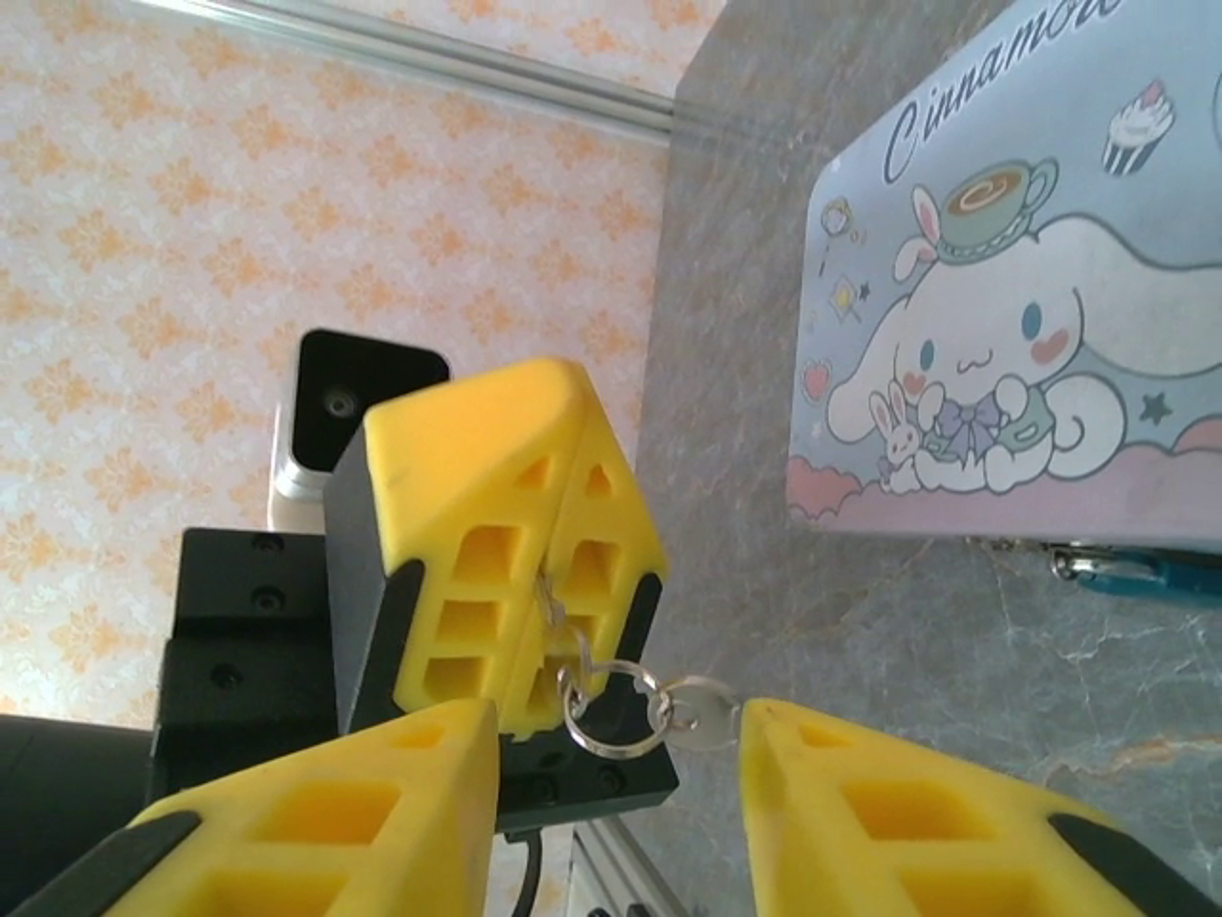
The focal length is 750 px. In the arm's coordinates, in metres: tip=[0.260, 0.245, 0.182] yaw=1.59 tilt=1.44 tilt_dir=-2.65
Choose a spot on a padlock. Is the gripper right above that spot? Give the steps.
Padlock: at (1146, 570)
Spot straight below the gripper: right of the image
Offset right in the image ~ -0.026 m
Offset up in the image ~ 0.055 m
Image right, in the arm's axes = (cos(yaw), sin(yaw)) = (cos(1.59), sin(1.59)) = (-0.019, 1.000)
Image up, in the arm's axes = (-sin(yaw), cos(yaw)) = (-1.000, -0.019)
Move = offset right * image right + offset up * image up = -0.026 * (-0.019, 1.000) + 0.055 * (-1.000, -0.019) = (-0.055, -0.027) m
New position = tip + move = (0.260, 0.245) + (-0.055, -0.027) = (0.205, 0.218) m
Length of the move = sqrt((-0.055)**2 + (-0.027)**2) = 0.061 m
Lined up (within 0.02 m)? 0.061 >= 0.02, so no
